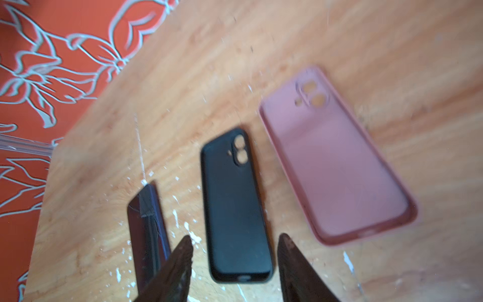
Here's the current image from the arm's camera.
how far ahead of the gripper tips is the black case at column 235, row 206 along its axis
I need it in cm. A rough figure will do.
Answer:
about 8 centimeters
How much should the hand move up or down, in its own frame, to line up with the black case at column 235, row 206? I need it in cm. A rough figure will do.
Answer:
6 centimeters down
